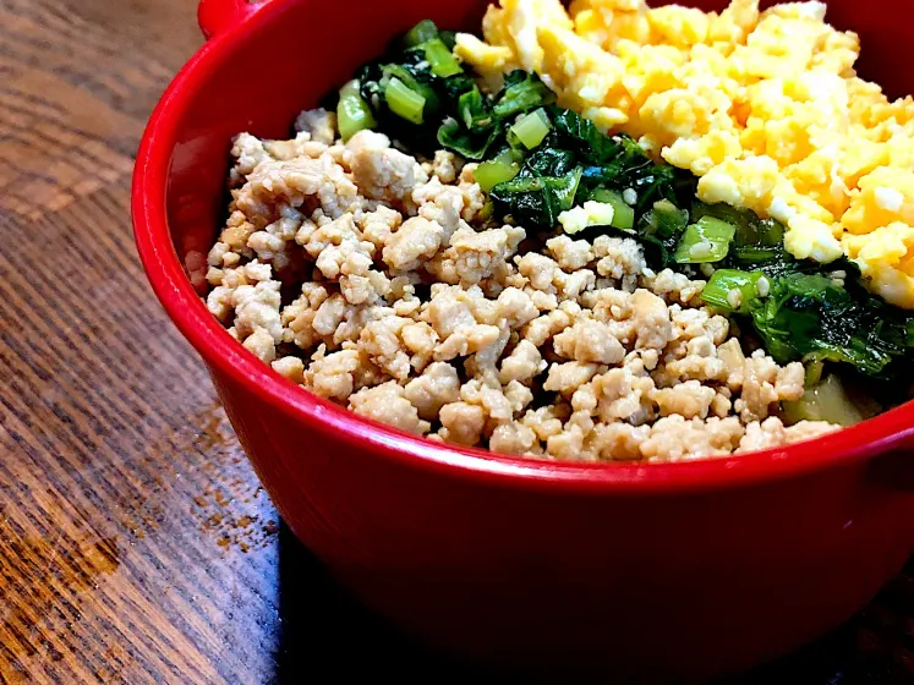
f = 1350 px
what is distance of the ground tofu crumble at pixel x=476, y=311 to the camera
Around 19.8 centimetres.

